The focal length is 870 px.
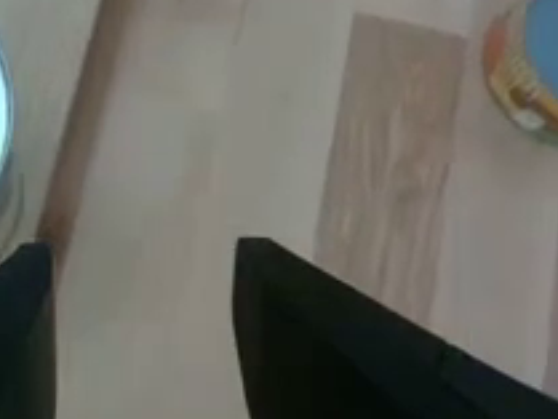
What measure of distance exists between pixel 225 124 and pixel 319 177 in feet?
0.132

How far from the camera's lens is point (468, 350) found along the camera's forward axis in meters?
0.344

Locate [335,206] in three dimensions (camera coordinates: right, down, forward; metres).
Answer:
(0.019, -0.002, 0.340)

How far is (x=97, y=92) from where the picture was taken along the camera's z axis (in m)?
0.324

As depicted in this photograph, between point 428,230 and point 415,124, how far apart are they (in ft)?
0.136

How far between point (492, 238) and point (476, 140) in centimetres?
3.8

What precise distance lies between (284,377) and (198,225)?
236 millimetres

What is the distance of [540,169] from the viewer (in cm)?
36.5

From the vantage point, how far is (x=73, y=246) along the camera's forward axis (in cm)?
31.1

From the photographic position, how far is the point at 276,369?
94mm

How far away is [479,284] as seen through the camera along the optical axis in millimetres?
350

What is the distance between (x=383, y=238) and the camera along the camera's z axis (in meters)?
0.343

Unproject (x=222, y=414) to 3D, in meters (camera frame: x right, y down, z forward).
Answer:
(-0.021, 0.072, 0.315)

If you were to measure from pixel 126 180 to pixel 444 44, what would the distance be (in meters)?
0.140

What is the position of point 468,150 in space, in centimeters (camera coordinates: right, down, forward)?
(7.0, -2.4, 35.9)

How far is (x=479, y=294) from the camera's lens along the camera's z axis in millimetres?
349

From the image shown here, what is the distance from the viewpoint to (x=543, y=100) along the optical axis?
0.342 meters
